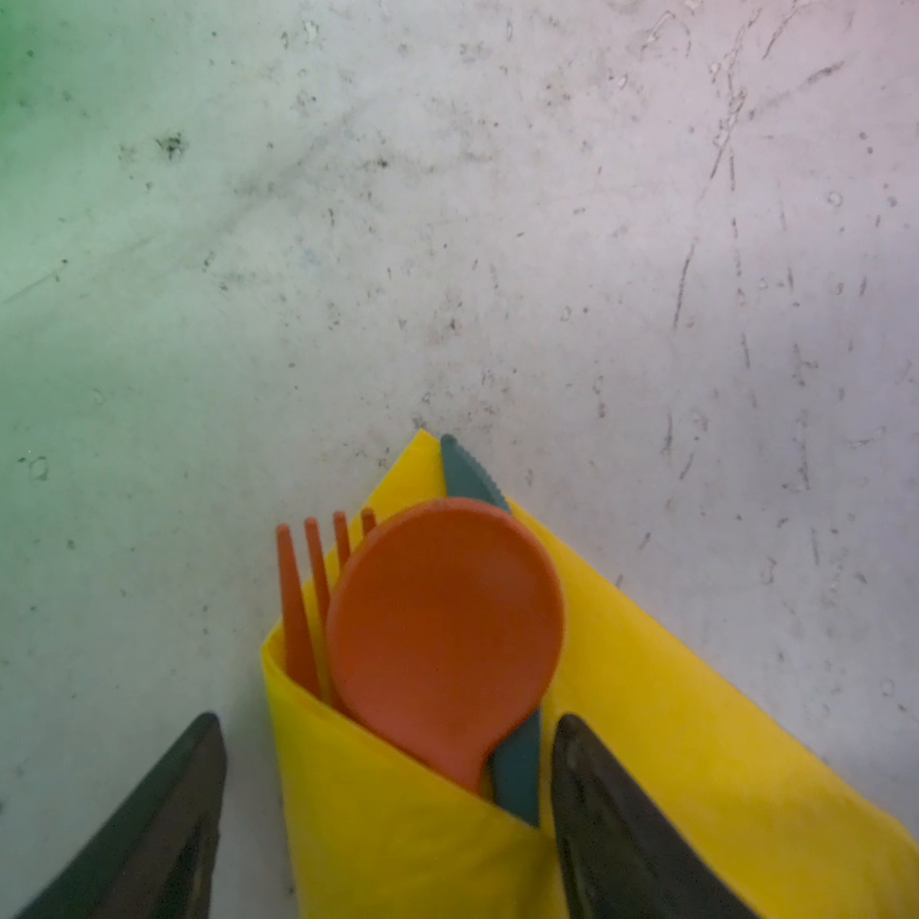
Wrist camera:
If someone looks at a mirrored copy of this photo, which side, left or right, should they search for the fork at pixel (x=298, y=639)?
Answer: right
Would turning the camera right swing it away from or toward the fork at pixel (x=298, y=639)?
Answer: away from
